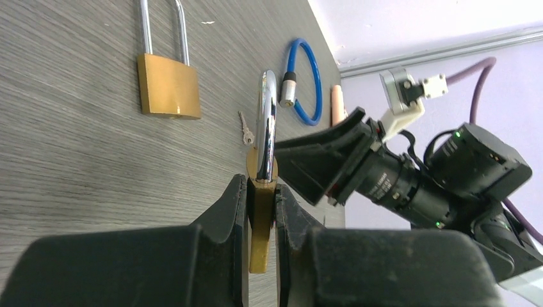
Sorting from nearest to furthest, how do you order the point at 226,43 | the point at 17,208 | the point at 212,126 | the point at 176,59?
the point at 17,208
the point at 176,59
the point at 212,126
the point at 226,43

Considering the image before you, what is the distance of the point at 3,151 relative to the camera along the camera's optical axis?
134 mm

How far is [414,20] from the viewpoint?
0.757m

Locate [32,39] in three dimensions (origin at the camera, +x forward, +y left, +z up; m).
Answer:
(0.149, 0.130, 0.062)

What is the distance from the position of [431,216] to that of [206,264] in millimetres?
303

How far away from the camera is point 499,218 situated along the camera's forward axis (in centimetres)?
27.9

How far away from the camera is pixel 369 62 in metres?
0.941

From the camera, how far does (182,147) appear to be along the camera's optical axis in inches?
9.62

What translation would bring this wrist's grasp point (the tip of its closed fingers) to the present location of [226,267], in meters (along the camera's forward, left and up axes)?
(-0.100, 0.005, -0.002)

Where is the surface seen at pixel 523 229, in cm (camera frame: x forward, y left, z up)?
(29.0, -26.7, -8.0)

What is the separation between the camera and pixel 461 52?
2.754 ft

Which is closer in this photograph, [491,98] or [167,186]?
[167,186]

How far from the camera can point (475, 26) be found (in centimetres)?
77.6

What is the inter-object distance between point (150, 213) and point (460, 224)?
0.295 meters

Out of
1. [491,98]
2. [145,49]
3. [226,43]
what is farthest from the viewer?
[491,98]

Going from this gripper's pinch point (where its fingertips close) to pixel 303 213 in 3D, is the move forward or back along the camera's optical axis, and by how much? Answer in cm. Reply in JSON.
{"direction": "back", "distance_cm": 5.1}

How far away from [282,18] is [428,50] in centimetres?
61.5

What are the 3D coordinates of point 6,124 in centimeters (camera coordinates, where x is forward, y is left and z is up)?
(13.6, 13.2, 1.5)

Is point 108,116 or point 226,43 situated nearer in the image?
point 108,116

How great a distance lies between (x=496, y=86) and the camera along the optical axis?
78.6 centimetres

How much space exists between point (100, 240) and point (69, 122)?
0.165 m

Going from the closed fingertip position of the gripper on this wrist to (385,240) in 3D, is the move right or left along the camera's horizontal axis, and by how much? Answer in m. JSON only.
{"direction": "right", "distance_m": 0.017}

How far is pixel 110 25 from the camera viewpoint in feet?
0.627

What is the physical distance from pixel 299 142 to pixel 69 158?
0.775 ft

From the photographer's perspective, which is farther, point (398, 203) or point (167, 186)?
point (398, 203)

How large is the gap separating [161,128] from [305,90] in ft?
1.346

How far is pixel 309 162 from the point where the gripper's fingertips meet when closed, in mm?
149
